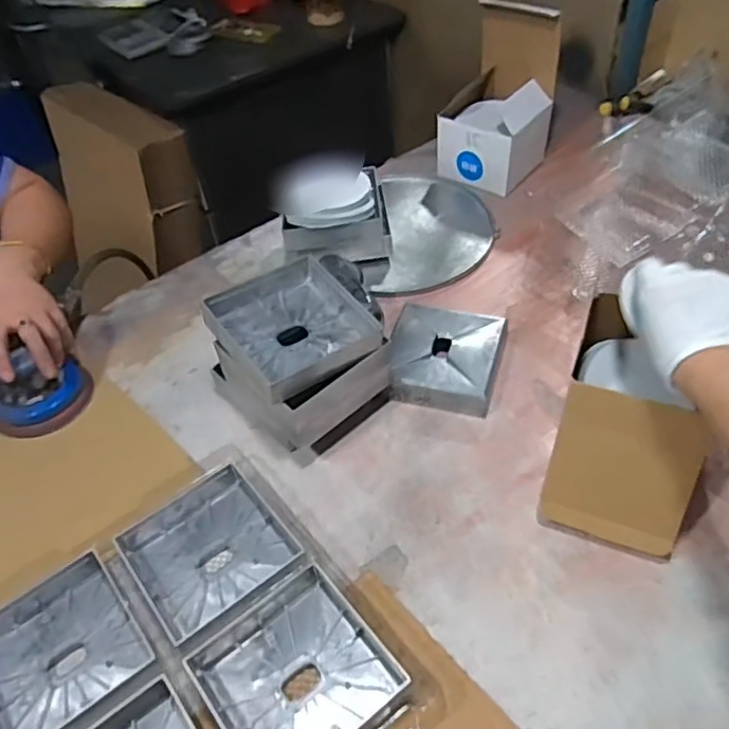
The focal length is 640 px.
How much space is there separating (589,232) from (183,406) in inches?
21.08

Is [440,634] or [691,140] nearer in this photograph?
[440,634]

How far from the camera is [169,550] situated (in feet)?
2.05

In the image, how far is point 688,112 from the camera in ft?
3.06

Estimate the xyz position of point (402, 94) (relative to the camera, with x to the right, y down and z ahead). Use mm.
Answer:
(108, -746, 1836)

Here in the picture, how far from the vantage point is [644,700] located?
19.79 inches

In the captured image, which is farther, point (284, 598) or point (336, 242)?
point (336, 242)

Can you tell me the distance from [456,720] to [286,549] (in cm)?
21.9

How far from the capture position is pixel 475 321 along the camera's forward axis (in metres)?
0.78

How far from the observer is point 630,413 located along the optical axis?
568 mm

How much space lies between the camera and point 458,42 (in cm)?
166.6

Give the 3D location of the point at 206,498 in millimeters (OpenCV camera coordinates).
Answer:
(-163, 140, 664)

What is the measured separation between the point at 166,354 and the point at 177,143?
785 millimetres

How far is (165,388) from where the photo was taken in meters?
0.80

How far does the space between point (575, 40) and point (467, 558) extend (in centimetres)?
116.7

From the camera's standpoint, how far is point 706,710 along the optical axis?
493 millimetres

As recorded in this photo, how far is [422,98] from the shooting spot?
5.915ft

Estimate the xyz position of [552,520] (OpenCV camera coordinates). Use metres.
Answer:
(0.183, 0.152, 0.612)

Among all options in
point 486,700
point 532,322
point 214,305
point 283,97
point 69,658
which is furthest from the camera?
point 283,97

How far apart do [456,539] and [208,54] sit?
4.326 ft

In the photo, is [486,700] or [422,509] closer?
[486,700]

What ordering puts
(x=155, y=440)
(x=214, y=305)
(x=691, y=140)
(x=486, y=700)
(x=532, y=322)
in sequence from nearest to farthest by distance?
(x=486, y=700), (x=214, y=305), (x=155, y=440), (x=532, y=322), (x=691, y=140)

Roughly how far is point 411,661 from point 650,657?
0.20 m
